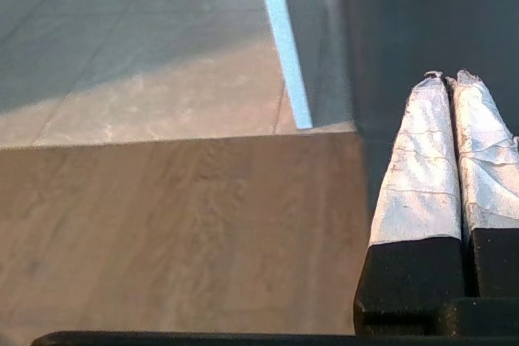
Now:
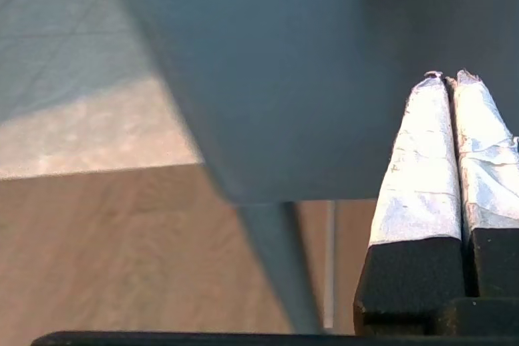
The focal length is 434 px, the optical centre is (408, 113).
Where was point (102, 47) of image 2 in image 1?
[154, 26]
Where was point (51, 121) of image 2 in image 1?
[113, 94]
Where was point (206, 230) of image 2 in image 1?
[266, 197]
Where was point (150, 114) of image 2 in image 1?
[205, 90]
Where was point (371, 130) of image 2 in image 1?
[513, 65]
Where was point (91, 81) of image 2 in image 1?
[146, 58]
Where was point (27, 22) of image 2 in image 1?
[82, 2]
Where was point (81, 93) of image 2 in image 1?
[138, 69]
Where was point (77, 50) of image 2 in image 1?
[130, 29]
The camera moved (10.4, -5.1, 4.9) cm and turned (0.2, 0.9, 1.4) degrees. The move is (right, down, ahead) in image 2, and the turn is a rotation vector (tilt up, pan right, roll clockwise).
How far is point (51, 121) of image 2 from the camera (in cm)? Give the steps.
Match in image 1: (113, 94)
Lens distortion: too large to triangulate
Estimated depth ~ 113.7 cm
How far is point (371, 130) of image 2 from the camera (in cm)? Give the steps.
Match in image 1: (513, 65)
Lens distortion: small
With the camera's turn undone = (513, 65) rotated by (-0.2, -0.9, -1.4) degrees = (505, 64)
Shift in x = 505 - 371 = 134 px
Pixels from centre = 505 - 408 = 97 px
Depth = (focal length * move right - pixels from centre * move ahead) / shift = (434 * 10.4 - 97 * 4.9) / 134 = (4513.6 - 475.3) / 134 = 4038.3 / 134 = 30.1 cm
